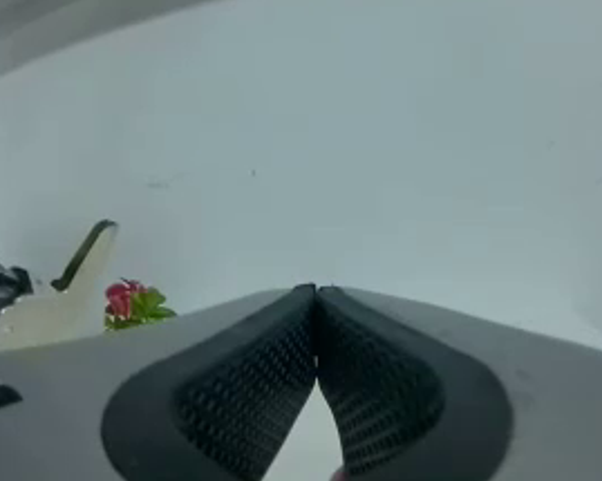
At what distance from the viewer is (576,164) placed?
406 millimetres

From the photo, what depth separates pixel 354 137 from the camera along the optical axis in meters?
0.462

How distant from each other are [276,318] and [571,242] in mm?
533

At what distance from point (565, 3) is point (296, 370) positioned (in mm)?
585

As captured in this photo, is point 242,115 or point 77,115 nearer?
point 242,115

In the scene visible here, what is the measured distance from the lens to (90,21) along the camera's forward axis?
0.503 meters

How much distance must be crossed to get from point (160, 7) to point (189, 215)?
36.9cm

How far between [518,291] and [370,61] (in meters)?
0.412

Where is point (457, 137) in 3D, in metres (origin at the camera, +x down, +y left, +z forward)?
(-0.133, -0.221, 0.432)

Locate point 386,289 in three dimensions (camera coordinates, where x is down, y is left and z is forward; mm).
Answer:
(76, -125, 517)

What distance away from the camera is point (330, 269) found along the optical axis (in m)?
0.526

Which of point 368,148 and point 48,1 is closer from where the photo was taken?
point 368,148

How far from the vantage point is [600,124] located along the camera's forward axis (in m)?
0.380

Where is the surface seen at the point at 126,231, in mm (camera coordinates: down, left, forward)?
(-2, 316, 597)

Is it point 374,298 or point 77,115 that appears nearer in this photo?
point 374,298

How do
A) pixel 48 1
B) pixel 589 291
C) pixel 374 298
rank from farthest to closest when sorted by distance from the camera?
1. pixel 48 1
2. pixel 589 291
3. pixel 374 298

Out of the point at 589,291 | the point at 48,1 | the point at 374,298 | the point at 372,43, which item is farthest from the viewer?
the point at 48,1

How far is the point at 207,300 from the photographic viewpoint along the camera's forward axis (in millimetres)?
590

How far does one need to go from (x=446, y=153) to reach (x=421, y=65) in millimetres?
130

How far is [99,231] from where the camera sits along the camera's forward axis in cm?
25.1

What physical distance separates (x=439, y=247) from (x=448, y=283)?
58 millimetres

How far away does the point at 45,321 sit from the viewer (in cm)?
23.4

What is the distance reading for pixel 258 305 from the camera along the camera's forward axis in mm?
107
